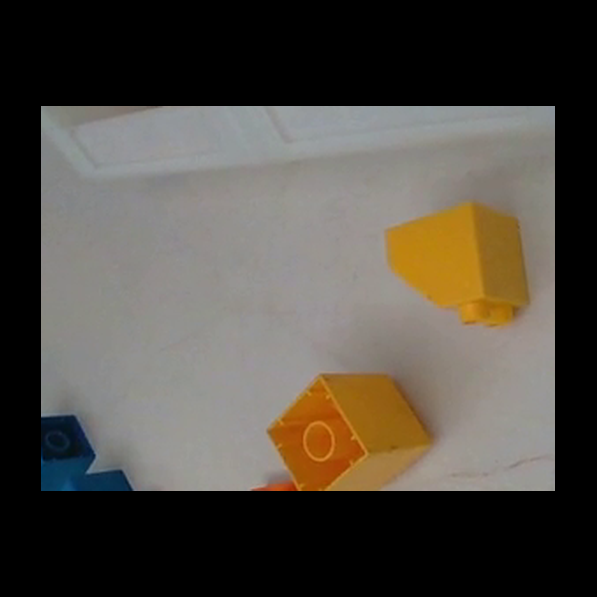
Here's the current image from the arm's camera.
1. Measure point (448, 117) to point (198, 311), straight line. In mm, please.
~160 millimetres
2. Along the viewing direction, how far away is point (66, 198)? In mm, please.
~413 millimetres
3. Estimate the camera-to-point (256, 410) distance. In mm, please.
~297 millimetres
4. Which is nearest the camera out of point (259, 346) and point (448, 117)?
Point (448, 117)
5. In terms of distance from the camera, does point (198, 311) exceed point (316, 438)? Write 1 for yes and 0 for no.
1
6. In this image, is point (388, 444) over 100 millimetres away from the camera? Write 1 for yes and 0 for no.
1
